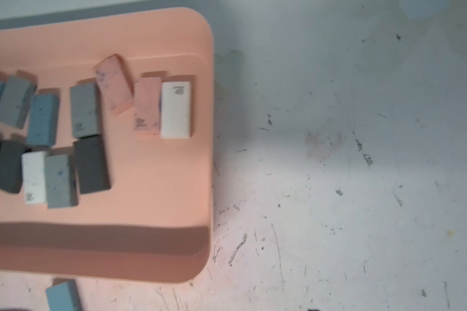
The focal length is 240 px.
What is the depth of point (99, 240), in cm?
22.4
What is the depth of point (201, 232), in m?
0.210
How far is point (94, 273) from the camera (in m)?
0.202
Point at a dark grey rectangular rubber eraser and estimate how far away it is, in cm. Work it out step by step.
Location: (90, 155)
Edge pixels: (86, 137), (95, 191)
Span in the image = sqrt((95 - 86)^2 + (191 - 137)^2) = 55 px
True span ≈ 4.7 cm
Distance = focal length * true span / span in the image = 240 * 4.7 / 55 = 20.5 cm
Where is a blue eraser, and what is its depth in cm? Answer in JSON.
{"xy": [61, 294], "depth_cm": 22.0}
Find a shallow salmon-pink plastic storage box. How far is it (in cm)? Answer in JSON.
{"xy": [135, 231], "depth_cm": 21.8}
